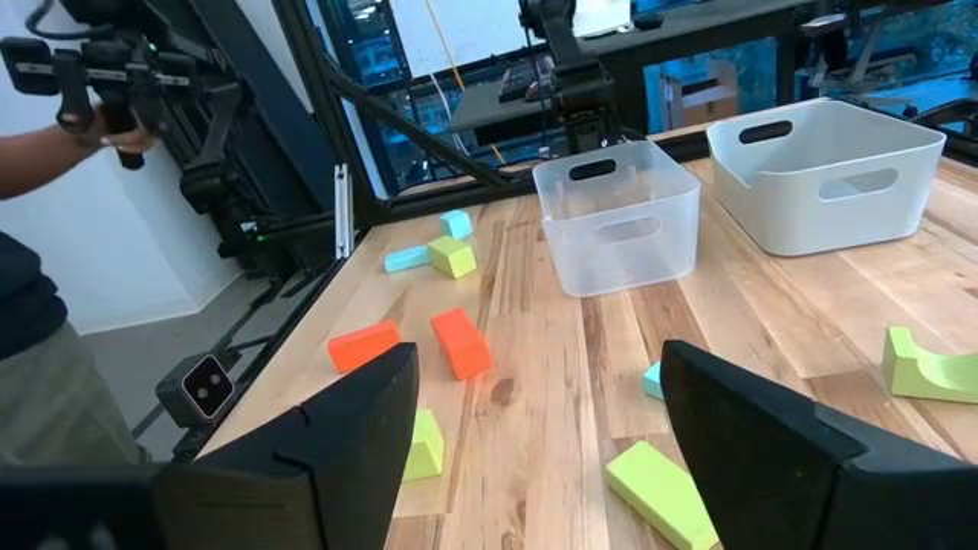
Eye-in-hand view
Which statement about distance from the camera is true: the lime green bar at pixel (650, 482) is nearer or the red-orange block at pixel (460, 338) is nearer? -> The lime green bar is nearer.
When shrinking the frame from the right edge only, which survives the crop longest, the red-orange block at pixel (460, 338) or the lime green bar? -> The red-orange block.
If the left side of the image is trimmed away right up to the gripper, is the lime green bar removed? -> No.
